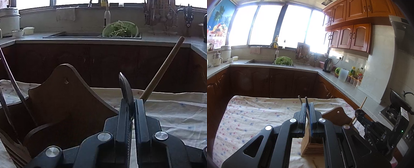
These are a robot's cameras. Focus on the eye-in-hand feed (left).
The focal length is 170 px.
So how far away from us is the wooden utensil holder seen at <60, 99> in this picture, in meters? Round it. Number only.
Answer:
0.18
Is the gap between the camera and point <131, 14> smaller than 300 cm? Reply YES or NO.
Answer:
YES
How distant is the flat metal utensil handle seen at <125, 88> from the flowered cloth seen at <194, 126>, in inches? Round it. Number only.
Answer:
11
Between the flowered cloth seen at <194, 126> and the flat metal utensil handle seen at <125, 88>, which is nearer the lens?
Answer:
flat metal utensil handle
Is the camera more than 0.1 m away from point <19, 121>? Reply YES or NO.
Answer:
YES
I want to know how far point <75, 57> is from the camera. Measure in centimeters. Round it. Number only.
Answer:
122
